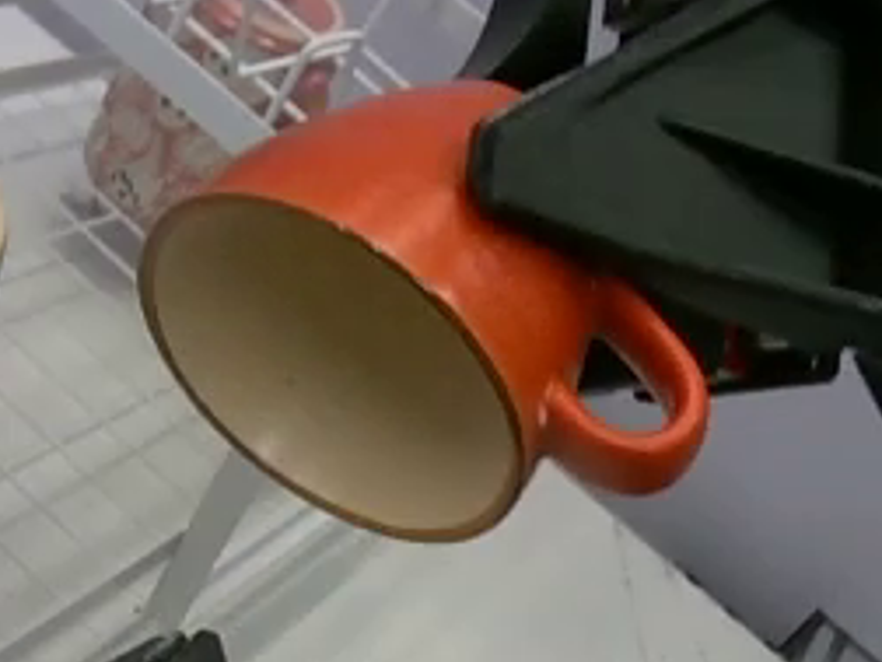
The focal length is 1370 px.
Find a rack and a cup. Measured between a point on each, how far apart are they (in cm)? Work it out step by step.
Rack: at (103, 499), depth: about 57.4 cm
Cup: at (383, 345), depth: about 19.5 cm
Difference across the image: about 18.7 cm
Depth difference = 57.4 - 19.5 = 37.9 cm
Straight-line distance = sqrt(difference across the image^2 + depth difference^2) = sqrt(18.7^2 + 37.9^2) = 42.3 cm
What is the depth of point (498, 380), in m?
0.184
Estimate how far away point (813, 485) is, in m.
0.773
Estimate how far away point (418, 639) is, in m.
0.625
